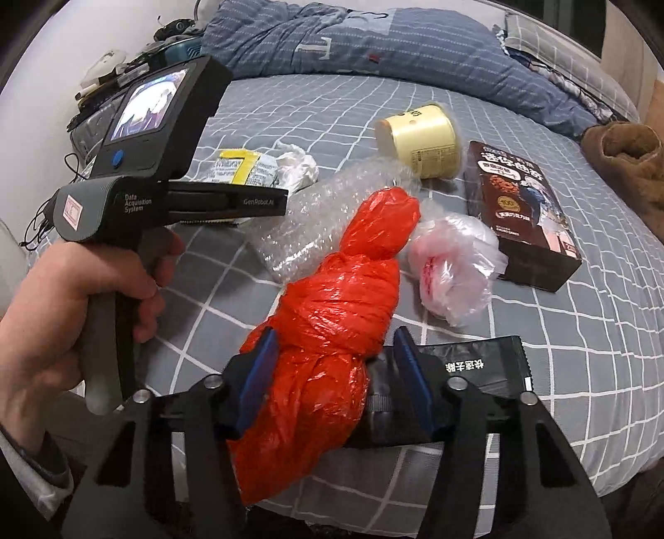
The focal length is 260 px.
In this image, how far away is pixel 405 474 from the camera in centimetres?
10.0

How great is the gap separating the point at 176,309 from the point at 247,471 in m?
0.125

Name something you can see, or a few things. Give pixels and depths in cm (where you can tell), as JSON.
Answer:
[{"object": "knotted red plastic bag", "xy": [332, 314], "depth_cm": 10.8}, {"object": "clear plastic bag", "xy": [452, 261]}, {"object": "yellow paper cup", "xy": [419, 137], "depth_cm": 19.6}, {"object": "dark box", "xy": [523, 211], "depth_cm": 15.6}, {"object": "brown garment", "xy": [623, 157]}, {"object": "black pouch", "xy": [477, 368], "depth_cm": 12.7}]

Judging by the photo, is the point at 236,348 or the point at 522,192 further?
the point at 522,192

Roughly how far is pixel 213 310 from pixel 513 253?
0.698 ft

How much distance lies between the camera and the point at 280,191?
16.0 centimetres

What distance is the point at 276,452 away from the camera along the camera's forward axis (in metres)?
0.082

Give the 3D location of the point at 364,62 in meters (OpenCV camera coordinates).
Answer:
(0.083, -0.653, 0.605)

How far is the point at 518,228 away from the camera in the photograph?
14.7cm

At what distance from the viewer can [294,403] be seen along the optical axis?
0.091 m

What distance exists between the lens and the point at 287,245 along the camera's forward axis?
0.165 metres

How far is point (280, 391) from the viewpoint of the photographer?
9.5cm

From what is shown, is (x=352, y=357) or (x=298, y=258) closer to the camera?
(x=352, y=357)

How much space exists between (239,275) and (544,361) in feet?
0.743

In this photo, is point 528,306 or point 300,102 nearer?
point 528,306

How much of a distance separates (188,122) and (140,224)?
0.060 meters

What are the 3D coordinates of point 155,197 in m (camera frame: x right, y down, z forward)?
(-0.081, -0.033, 0.089)

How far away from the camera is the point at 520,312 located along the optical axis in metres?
0.152
